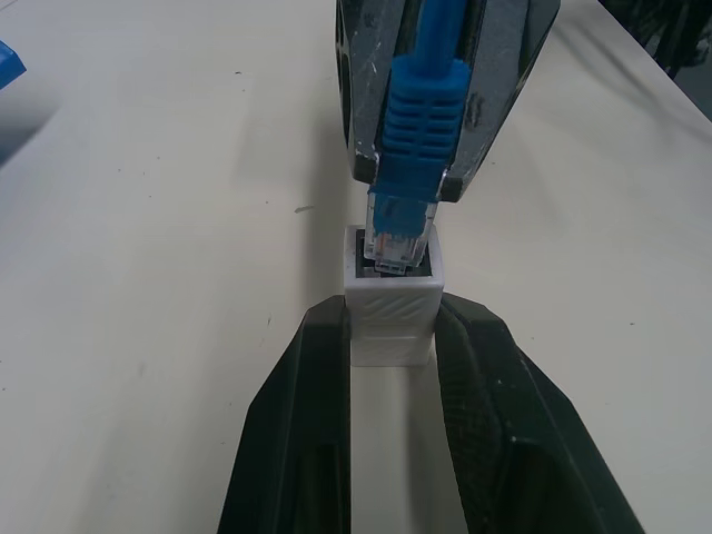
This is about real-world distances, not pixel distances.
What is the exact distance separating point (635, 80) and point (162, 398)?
238 mm

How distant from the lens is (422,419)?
10.1 centimetres

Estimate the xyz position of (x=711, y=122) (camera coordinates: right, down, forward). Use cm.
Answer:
(14.8, -6.1, 18.1)

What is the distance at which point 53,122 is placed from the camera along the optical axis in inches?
7.48

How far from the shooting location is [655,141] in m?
0.174

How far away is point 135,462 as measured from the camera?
0.099m

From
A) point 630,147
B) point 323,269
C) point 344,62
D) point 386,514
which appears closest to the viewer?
point 344,62

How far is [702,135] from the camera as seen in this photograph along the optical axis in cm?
17.6

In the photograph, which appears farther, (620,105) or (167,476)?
(620,105)

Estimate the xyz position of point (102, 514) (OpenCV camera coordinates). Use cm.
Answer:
(-5.4, 5.3, 9.3)

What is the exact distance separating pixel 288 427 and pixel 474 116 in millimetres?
53

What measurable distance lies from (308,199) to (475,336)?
92 mm

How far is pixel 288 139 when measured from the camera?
0.175 m

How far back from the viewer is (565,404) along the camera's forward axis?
0.065m

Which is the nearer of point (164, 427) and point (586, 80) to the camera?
point (164, 427)

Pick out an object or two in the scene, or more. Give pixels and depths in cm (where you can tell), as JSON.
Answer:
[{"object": "clear plug", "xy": [395, 239]}, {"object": "white coupler", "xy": [393, 307], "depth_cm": 9.0}]

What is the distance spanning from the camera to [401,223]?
0.249ft

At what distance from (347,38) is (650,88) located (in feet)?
0.646
